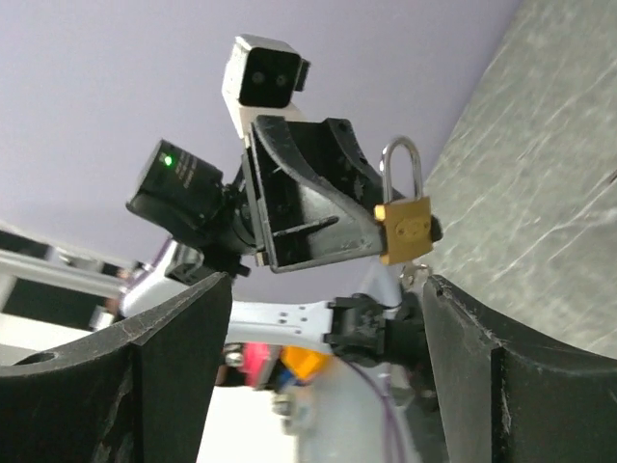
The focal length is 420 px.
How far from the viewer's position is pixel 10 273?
83.1cm

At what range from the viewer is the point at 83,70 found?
718 millimetres

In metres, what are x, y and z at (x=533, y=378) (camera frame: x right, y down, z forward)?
(0.034, 0.022, 0.060)

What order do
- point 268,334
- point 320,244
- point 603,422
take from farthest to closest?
point 268,334 → point 320,244 → point 603,422

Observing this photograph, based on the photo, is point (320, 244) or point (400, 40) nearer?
point (320, 244)

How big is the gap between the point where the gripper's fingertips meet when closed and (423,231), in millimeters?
91

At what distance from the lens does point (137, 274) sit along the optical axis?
1.878 feet

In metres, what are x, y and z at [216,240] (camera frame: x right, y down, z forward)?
(-0.080, 0.008, 0.376)

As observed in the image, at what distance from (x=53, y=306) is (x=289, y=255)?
3.087 ft

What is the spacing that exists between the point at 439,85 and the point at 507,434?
727mm

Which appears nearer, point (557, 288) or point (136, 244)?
point (557, 288)

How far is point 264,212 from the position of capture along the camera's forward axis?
0.264 meters

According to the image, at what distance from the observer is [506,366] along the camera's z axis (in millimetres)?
71

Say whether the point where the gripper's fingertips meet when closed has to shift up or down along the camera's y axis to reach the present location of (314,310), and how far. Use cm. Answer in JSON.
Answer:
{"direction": "down", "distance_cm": 9.1}

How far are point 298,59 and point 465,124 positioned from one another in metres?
0.487

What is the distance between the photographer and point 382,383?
2.267ft

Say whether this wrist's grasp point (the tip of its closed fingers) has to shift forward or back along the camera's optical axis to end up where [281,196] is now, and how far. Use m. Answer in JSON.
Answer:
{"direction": "forward", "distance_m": 0.117}

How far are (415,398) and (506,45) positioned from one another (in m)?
0.557

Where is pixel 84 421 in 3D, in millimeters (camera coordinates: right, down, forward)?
(-35, 30, 68)

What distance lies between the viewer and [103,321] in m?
1.029

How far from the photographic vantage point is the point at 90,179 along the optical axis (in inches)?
32.10

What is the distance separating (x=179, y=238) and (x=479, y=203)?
41.8 cm

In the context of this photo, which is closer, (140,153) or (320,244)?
(320,244)

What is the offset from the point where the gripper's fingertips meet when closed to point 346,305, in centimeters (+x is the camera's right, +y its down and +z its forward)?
(4.6, 8.3, 42.5)

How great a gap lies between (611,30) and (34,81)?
2.776 feet

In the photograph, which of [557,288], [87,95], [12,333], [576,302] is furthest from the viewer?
[12,333]

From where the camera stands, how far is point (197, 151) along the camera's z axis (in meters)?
0.781
